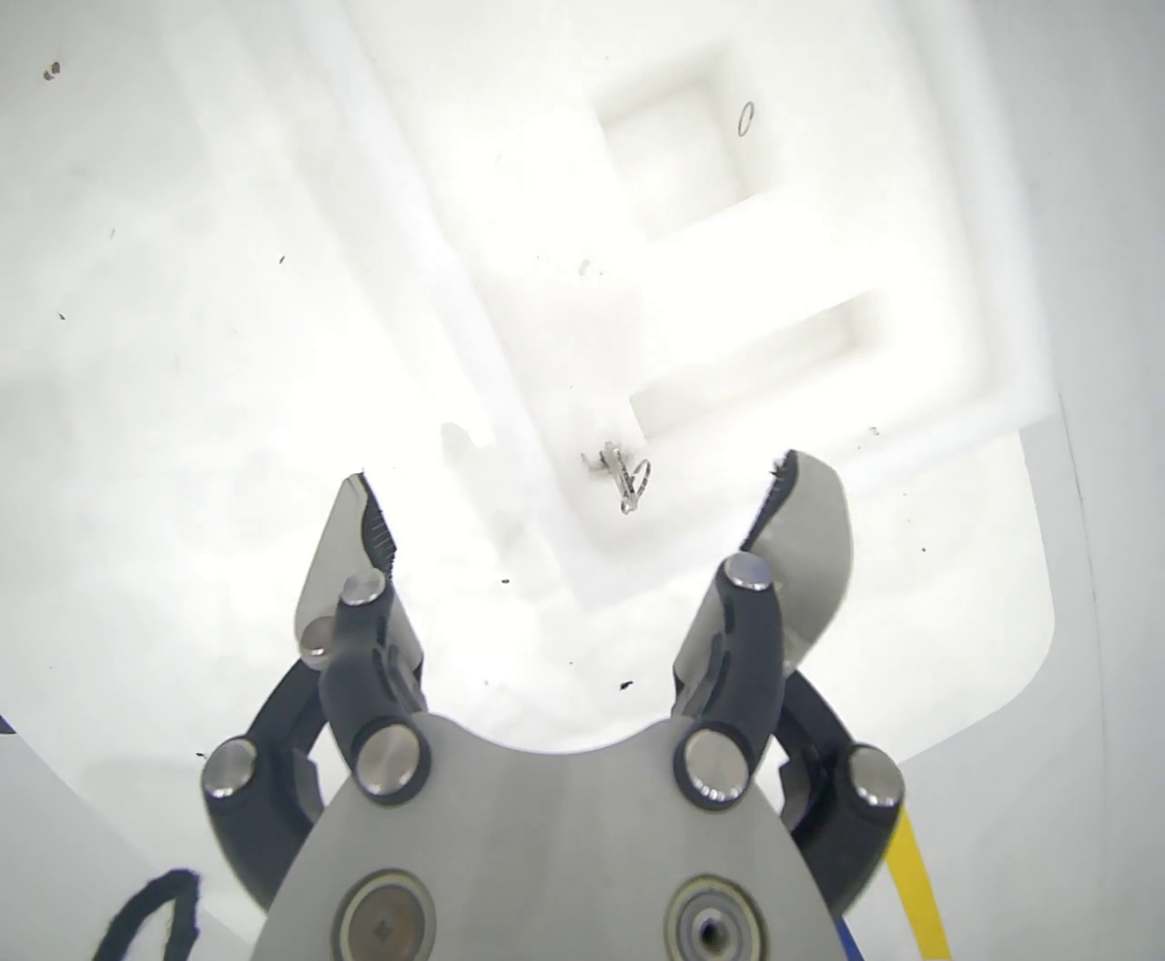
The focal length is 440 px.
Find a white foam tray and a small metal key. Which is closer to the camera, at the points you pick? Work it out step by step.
White foam tray: at (909, 181), depth: about 14.4 cm
Small metal key: at (623, 472), depth: about 16.8 cm
Depths: 14.4 < 16.8
Closer: white foam tray
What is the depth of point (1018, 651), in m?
0.24
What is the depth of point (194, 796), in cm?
24.8
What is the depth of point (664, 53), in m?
0.13
